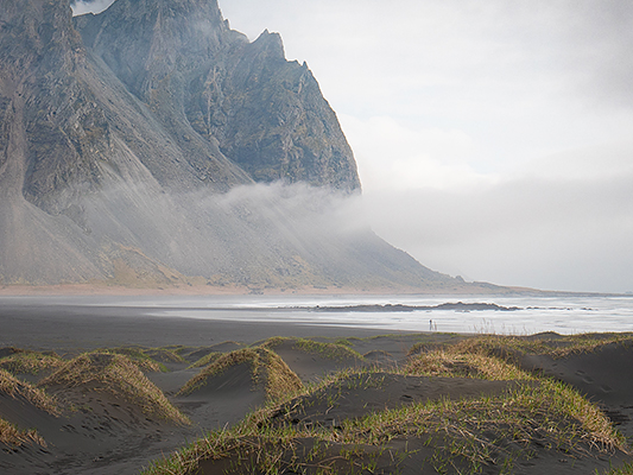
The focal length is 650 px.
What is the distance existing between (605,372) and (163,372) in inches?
601

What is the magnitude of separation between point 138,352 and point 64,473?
18.3 meters

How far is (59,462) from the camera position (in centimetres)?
1174

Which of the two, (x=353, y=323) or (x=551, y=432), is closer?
(x=551, y=432)

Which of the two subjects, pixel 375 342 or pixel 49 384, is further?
pixel 375 342

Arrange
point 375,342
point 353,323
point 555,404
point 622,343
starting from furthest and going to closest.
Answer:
point 353,323 → point 375,342 → point 622,343 → point 555,404

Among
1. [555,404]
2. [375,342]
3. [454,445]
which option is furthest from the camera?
[375,342]

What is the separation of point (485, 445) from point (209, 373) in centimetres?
1322

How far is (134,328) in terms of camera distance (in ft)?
150

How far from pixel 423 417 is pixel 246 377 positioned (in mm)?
10206

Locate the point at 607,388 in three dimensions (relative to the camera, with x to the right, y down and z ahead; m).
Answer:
(7.79, 4.19, 17.85)

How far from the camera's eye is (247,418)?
11.8 m

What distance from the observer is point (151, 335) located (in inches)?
1624

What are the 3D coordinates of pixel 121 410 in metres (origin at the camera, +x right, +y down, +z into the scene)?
(-4.81, 4.30, 15.30)

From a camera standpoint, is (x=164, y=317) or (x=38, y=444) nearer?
(x=38, y=444)

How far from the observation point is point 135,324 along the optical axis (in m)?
48.7

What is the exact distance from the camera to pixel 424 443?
28.7ft

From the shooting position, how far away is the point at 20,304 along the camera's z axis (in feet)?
248

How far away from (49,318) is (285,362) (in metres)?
37.6

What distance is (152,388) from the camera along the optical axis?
17176 mm

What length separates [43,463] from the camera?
11.4 metres

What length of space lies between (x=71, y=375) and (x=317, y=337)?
24784 mm

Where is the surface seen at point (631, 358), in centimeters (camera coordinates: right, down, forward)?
(892, 356, 1903)
